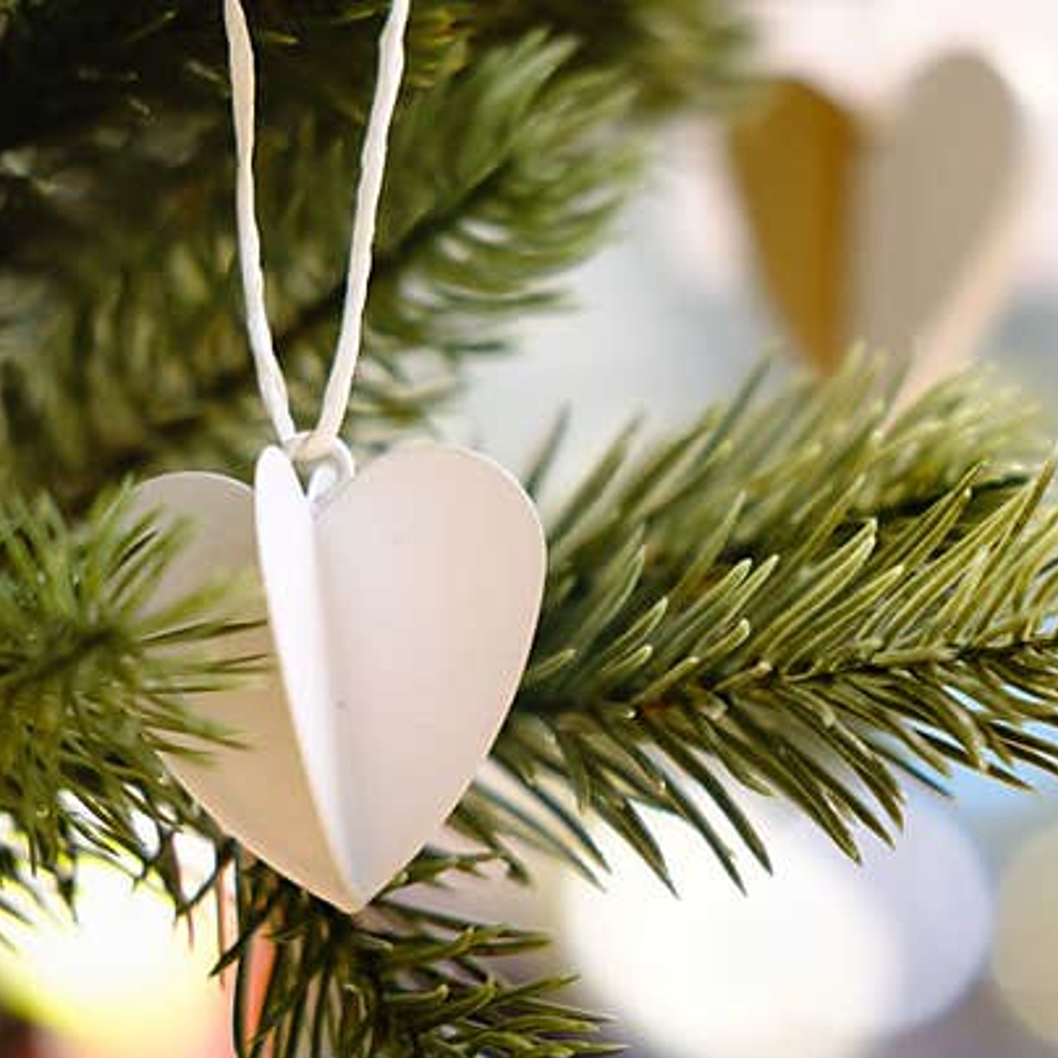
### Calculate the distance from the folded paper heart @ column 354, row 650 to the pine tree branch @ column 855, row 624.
My estimate is 59 millimeters.

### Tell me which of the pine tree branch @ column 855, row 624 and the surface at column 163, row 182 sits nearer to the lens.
I'd say the pine tree branch @ column 855, row 624.

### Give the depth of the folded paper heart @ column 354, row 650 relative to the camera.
Close to 358 millimeters.

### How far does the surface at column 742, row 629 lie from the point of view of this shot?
I'd say 345 millimeters.

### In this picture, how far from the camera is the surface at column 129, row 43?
Roughly 378 millimeters.

